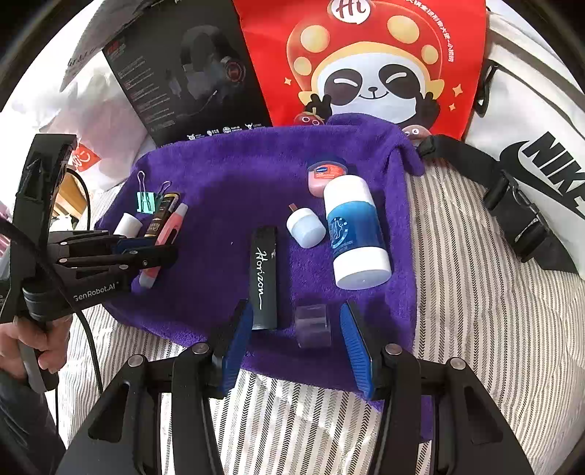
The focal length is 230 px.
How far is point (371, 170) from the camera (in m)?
0.188
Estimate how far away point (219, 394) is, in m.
0.063
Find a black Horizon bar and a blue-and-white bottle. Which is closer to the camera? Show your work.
Black Horizon bar: pixel (264, 278), depth ≈ 15.3 cm
Blue-and-white bottle: pixel (357, 234), depth ≈ 13.0 cm
Compare the depths: 13.0 < 15.3
Answer: blue-and-white bottle
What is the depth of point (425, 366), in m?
0.067
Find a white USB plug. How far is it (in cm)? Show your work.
Position in the image: (306, 227)
Endpoints: (291, 234), (316, 215)
Size in the image = √((316 - 291)² + (234 - 215)²) = 31 px
Real size ≈ 2.3 cm
Depth = focal length × real size / size in the image = 230 × 2.3 / 31 = 17.1 cm
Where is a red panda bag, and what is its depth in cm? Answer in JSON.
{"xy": [366, 62], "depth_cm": 14.3}
